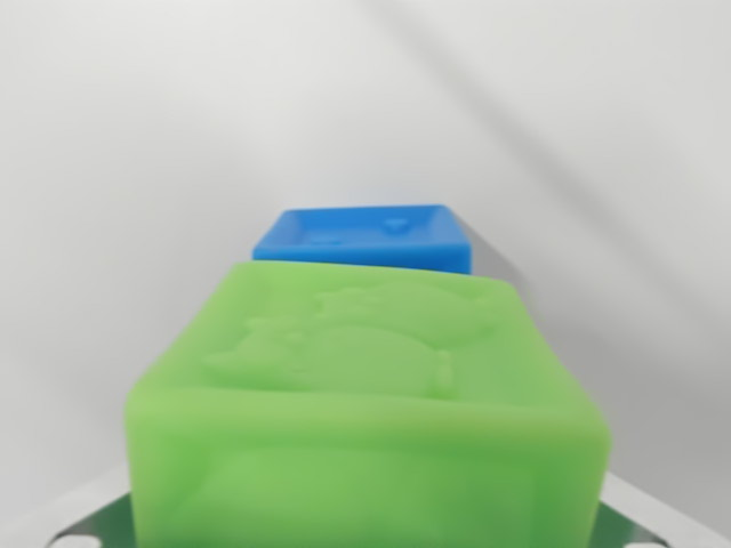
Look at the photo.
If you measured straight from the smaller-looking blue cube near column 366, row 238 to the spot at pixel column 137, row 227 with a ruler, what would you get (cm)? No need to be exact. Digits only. 8
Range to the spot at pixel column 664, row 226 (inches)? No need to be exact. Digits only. 7
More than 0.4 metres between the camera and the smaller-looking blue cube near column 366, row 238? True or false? False.
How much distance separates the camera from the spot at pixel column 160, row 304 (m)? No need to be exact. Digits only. 0.20
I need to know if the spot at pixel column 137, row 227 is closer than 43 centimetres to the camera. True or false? True.
